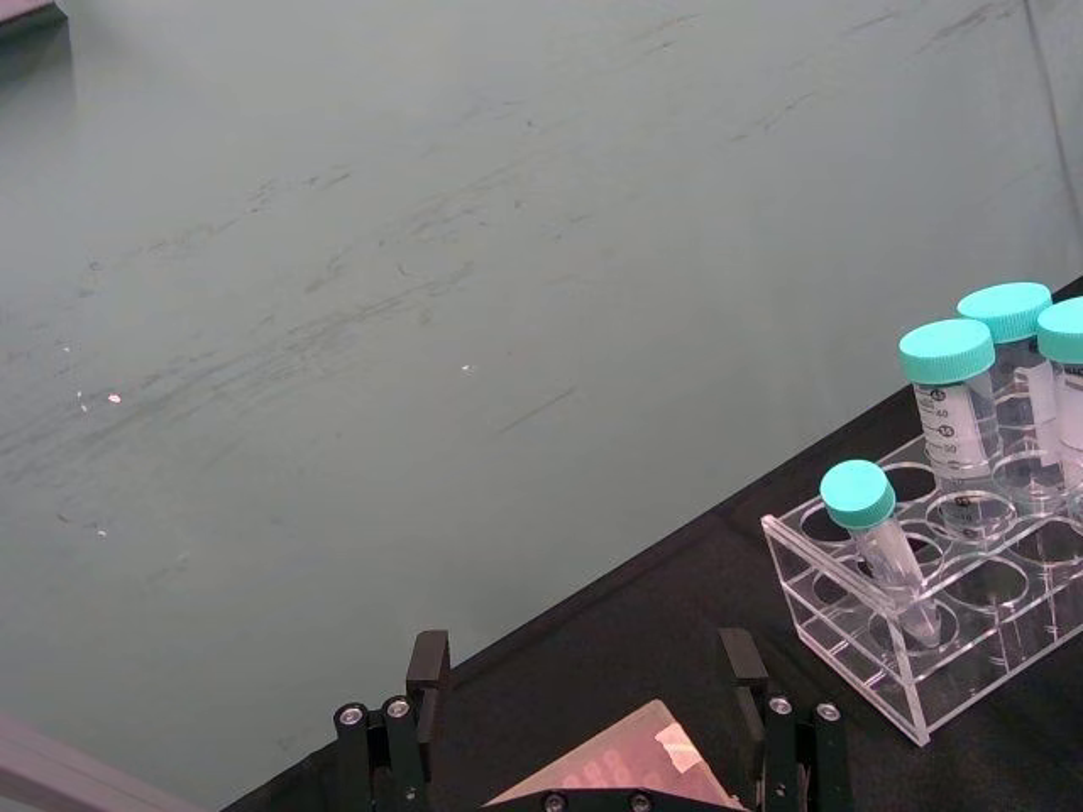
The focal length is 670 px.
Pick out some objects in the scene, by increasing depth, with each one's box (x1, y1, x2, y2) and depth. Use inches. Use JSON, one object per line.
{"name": "centrifuge tube with teal cap", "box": [899, 318, 1015, 541], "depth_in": 10.6}
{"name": "centrifuge tube with teal cap", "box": [958, 283, 1063, 516], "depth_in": 11.9}
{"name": "centrifuge tube with teal cap", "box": [821, 460, 941, 648], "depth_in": 12.3}

